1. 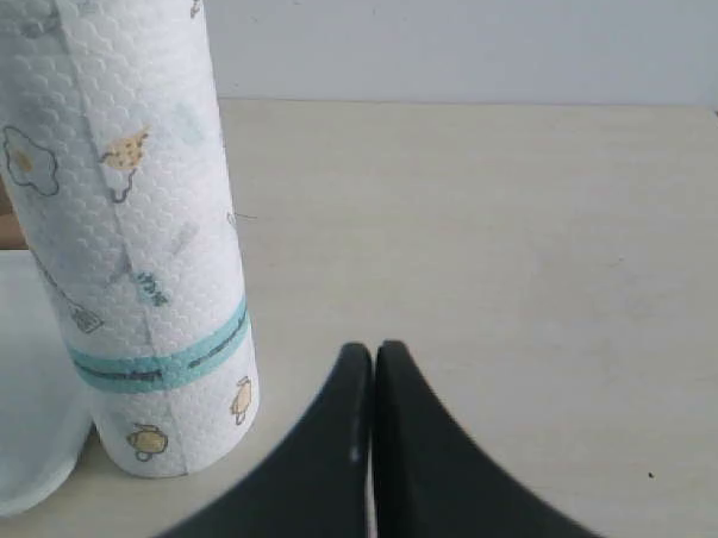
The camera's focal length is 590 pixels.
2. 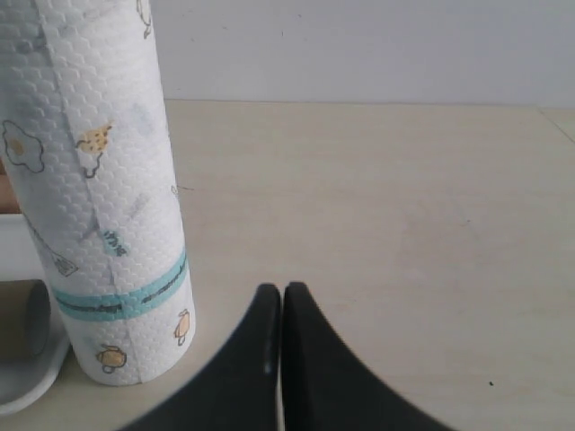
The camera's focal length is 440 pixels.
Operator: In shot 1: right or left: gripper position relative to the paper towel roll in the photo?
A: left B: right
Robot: B
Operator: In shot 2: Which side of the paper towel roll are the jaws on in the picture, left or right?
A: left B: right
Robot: B
